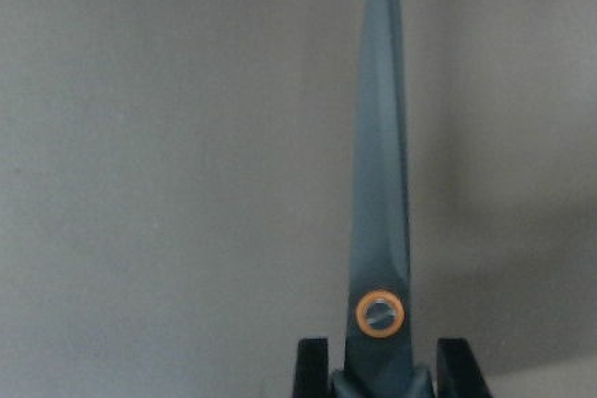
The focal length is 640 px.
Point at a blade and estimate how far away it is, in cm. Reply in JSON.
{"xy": [378, 362], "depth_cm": 14.3}
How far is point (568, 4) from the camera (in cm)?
15.5
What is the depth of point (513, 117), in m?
0.160
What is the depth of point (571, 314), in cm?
16.7
